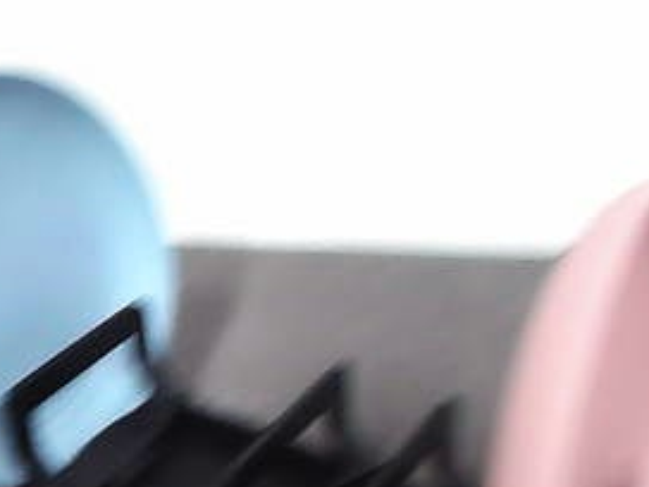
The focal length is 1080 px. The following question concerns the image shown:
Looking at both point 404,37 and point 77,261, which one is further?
point 404,37

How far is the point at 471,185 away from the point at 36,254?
326mm

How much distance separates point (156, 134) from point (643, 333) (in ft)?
1.340

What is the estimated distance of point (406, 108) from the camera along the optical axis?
73.6 centimetres

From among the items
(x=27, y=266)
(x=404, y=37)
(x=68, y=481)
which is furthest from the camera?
(x=404, y=37)

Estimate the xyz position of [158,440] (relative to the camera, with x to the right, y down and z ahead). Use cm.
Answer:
(-8.6, 10.3, 55.2)

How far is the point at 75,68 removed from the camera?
739 millimetres

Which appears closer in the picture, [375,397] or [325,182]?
[375,397]

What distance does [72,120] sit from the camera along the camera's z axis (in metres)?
0.551

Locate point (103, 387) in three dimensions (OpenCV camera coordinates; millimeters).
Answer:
(-117, 77, 564)

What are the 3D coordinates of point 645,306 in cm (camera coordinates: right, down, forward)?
(12.6, 2.6, 44.2)

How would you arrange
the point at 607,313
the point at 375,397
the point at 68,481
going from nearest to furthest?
the point at 607,313 < the point at 68,481 < the point at 375,397

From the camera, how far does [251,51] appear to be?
72.5 cm

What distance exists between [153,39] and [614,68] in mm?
295

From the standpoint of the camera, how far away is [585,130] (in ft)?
2.407

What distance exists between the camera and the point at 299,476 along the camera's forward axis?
53.8 centimetres

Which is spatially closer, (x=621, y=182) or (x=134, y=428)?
(x=134, y=428)

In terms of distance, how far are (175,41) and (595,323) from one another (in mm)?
467

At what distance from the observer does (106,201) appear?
0.574 meters

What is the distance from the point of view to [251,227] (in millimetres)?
781

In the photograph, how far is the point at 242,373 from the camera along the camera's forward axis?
24.99 inches

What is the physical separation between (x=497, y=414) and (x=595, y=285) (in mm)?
285

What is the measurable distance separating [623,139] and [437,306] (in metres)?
0.162
